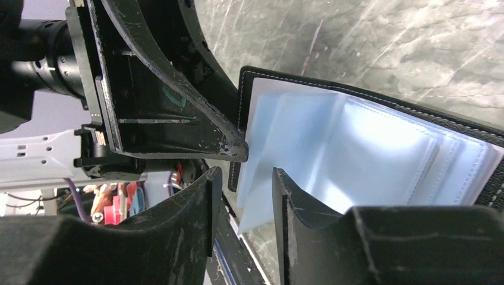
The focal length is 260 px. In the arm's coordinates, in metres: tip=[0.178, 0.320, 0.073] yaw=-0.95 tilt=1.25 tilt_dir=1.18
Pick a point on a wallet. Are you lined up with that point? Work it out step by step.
Wallet: at (371, 149)
Going straight down, the gripper lands at: (304, 171)
Error right in the image ≈ 0.049 m
Error up in the image ≈ 0.013 m
Image right, in the arm's axes = (cos(yaw), sin(yaw)) = (cos(-0.95), sin(-0.95)) = (0.582, -0.813)
Image up, in the arm's axes = (-sin(yaw), cos(yaw)) = (0.813, 0.582)
Move = error right × image right + error up × image up = 0.049 × (0.582, -0.813) + 0.013 × (0.813, 0.582) = (0.039, -0.032) m
Target = tip + move = (0.178, 0.320) + (0.039, -0.032) = (0.217, 0.288) m
Length of the move = √(0.039² + (-0.032)²) = 0.050 m
Lined up (within 0.02 m)? 0.050 ≥ 0.02, so no
